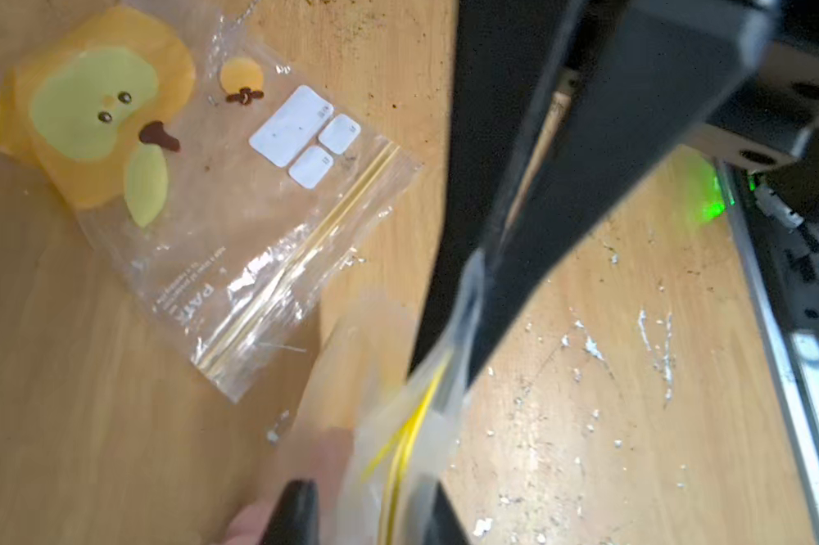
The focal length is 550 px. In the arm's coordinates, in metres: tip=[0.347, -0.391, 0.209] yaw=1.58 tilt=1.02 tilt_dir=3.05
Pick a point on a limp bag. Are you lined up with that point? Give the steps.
Limp bag: pixel (223, 180)
Where the gripper would land if it went straight down: (290, 535)
Error right in the picture ≈ -0.049 m
Error up in the picture ≈ 0.171 m
Picture right, in the arm's axes = (cos(yaw), sin(yaw)) = (cos(1.58), sin(1.58)) = (-0.009, 1.000)
Picture up, in the arm's axes = (-sin(yaw), cos(yaw)) = (-1.000, -0.009)
Move = error right * picture right + error up * picture up = -0.049 * (-0.009, 1.000) + 0.171 * (-1.000, -0.009) = (-0.171, -0.051) m
New position = tip + move = (0.347, -0.391) + (-0.171, -0.051) = (0.176, -0.442) m
Distance to move = sqrt((-0.171)^2 + (-0.051)^2) = 0.178 m
Lined up (within 0.02 m)? 0.178 >= 0.02, so no
